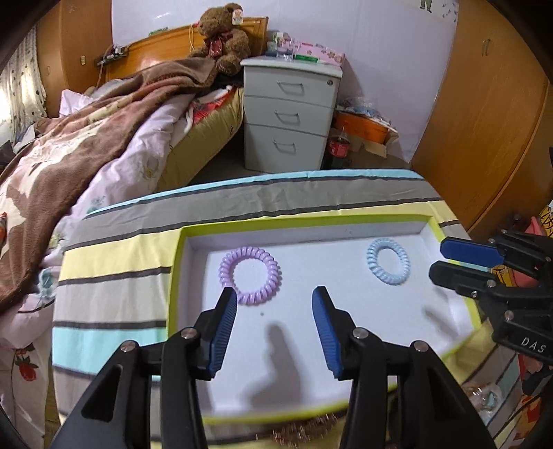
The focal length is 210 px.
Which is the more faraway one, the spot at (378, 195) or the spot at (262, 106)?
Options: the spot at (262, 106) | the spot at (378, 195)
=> the spot at (262, 106)
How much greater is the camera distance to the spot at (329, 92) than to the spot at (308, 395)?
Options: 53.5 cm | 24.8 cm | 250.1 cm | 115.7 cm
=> 53.5 cm
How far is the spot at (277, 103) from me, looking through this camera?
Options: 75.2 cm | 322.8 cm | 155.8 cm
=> 75.2 cm
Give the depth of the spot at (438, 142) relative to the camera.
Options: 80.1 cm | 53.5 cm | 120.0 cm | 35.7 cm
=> 80.1 cm
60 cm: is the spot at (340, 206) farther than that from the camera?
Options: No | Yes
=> No
